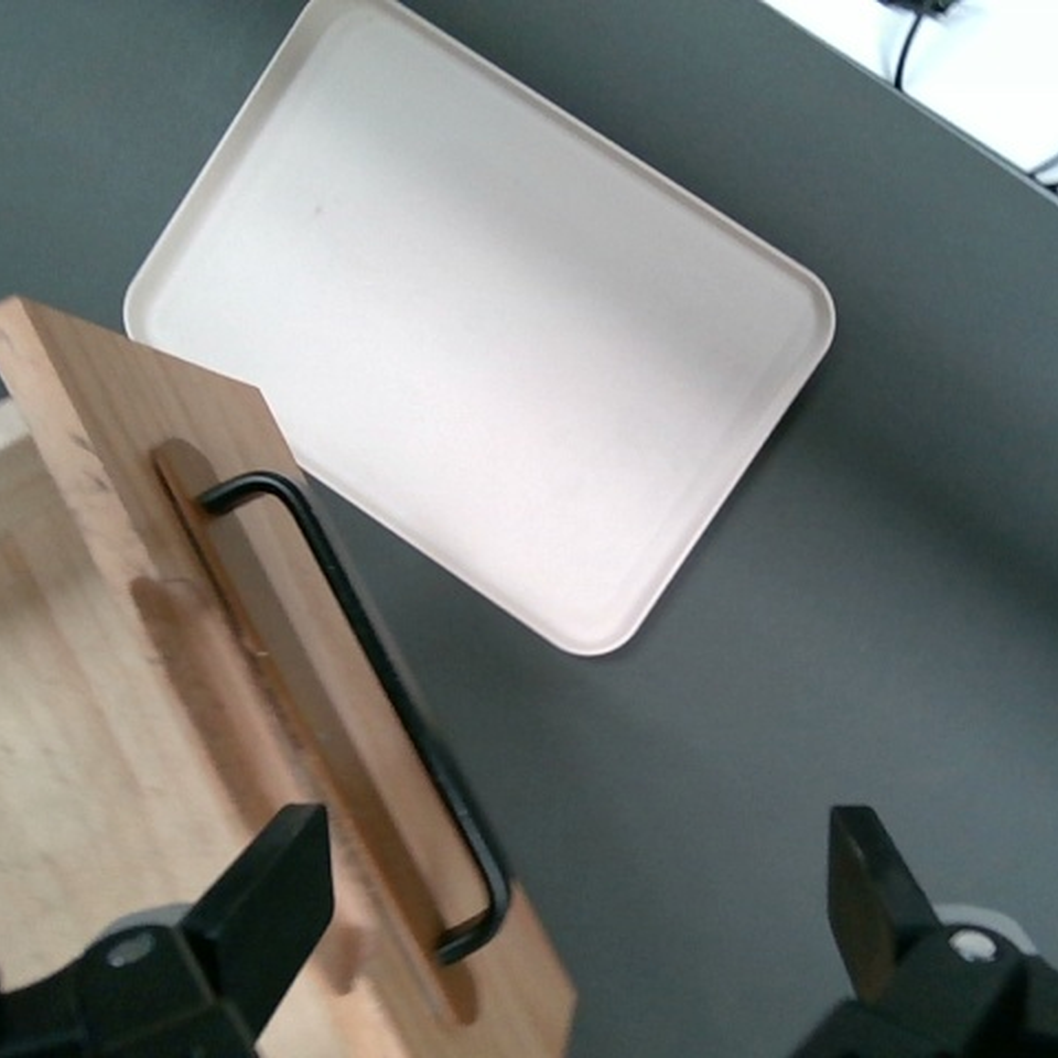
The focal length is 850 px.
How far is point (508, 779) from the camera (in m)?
0.533
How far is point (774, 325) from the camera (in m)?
0.516
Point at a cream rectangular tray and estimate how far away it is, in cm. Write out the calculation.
Location: (492, 333)
Opposite edges: (217, 148), (730, 490)
Size in pixels = √((730 - 217)² + (490 - 148)²) = 617 px
Physical size ≈ 38.8 cm
Distance from the camera = focal length × physical size / size in pixels = 850 × 38.8 / 617 = 53.5 cm
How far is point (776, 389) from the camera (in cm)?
51.6
